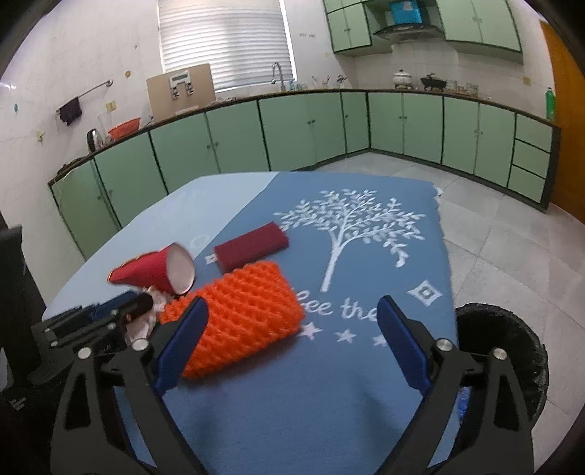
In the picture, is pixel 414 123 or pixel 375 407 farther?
pixel 414 123

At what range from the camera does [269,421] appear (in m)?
0.109

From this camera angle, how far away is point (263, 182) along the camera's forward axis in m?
0.452

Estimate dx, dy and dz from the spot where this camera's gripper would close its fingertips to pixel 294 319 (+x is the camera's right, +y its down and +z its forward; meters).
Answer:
(0.000, 0.020, 0.022)

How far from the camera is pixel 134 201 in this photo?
1.256 meters

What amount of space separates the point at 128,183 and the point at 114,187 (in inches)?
4.08

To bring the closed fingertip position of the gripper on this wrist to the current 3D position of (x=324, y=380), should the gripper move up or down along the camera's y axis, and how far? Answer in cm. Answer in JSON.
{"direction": "down", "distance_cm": 6.0}

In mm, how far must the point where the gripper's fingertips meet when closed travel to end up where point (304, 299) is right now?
68

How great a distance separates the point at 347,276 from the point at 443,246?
130 mm

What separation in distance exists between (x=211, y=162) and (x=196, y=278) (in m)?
1.524

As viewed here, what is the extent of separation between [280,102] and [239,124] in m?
0.401

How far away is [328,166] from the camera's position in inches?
83.12

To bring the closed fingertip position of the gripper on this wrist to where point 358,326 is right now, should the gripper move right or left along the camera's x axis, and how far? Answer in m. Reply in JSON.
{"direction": "right", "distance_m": 0.050}

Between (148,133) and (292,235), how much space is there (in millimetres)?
1504

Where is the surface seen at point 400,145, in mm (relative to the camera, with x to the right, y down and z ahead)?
(1142, -1003, 2038)

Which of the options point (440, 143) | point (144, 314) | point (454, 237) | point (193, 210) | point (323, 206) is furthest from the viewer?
point (440, 143)

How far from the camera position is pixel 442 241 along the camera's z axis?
23.1cm

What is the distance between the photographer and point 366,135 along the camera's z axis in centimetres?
228.8

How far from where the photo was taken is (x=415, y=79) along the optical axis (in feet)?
5.998

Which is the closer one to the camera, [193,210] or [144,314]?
[144,314]

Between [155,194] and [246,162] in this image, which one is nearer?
[155,194]

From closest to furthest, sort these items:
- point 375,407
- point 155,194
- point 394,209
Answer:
point 375,407, point 394,209, point 155,194

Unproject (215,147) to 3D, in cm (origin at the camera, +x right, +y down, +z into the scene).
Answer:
(-58.2, -68.6, 149.9)

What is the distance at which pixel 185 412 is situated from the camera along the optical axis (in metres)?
0.113

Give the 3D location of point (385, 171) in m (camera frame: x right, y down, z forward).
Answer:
(0.817, -0.600, 1.810)

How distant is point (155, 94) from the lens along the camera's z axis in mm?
1204

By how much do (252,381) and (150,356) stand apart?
96mm
